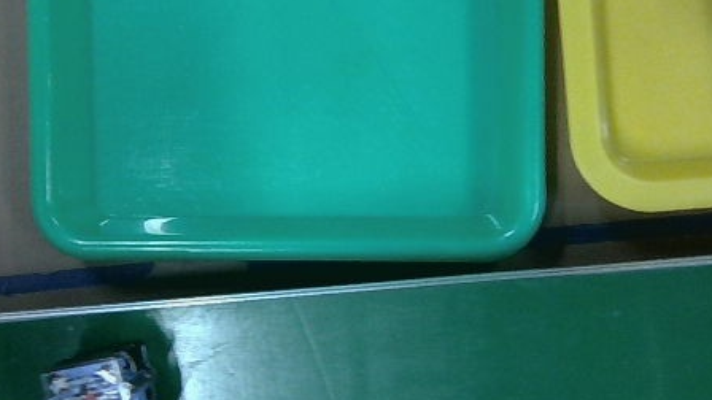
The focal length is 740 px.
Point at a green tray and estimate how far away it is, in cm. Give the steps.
Location: (288, 26)
Edge pixels: (30, 46), (542, 46)
Apparent span = 542 - 30 = 512 px
Real span ≈ 24.9 cm
Depth = focal length · real span / apparent span = 740 · 24.9 / 512 = 36.0 cm
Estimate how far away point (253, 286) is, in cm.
38.7
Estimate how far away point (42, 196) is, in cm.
36.5
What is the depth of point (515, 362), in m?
0.310
